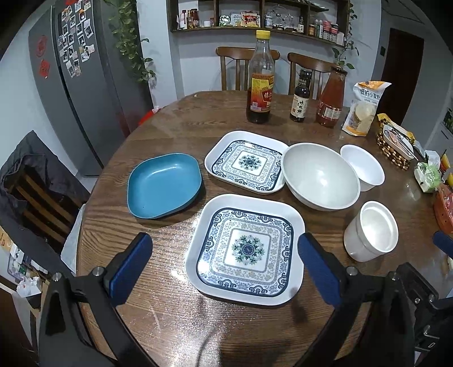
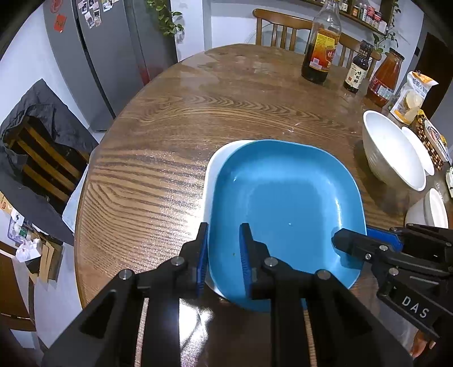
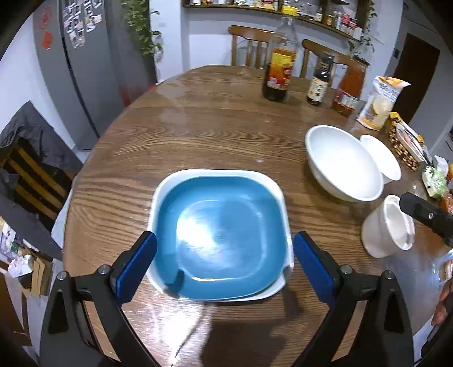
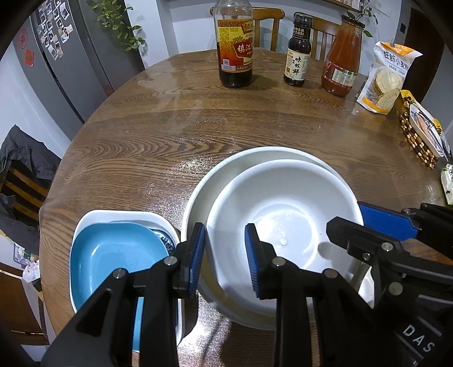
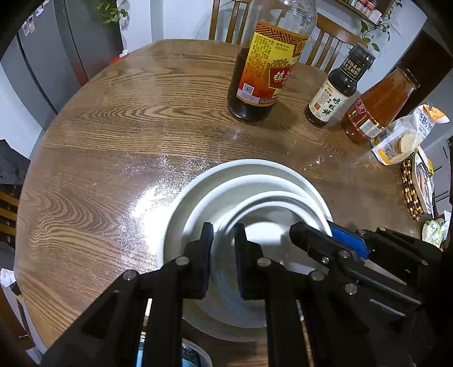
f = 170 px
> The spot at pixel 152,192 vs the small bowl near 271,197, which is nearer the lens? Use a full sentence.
Between the spot at pixel 152,192 and the small bowl near 271,197, the one that comes first in depth is the small bowl near 271,197.
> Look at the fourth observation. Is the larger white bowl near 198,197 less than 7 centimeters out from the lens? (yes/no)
No
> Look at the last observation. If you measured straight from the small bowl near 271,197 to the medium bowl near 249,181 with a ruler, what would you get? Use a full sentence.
The small bowl near 271,197 and the medium bowl near 249,181 are 2.0 centimeters apart.
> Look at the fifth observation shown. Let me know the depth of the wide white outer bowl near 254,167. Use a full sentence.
From the lens, the wide white outer bowl near 254,167 is about 13.1 centimeters away.
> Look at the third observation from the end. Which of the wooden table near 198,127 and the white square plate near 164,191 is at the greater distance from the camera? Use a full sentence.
Of the wooden table near 198,127 and the white square plate near 164,191, the more remote from the camera is the wooden table.
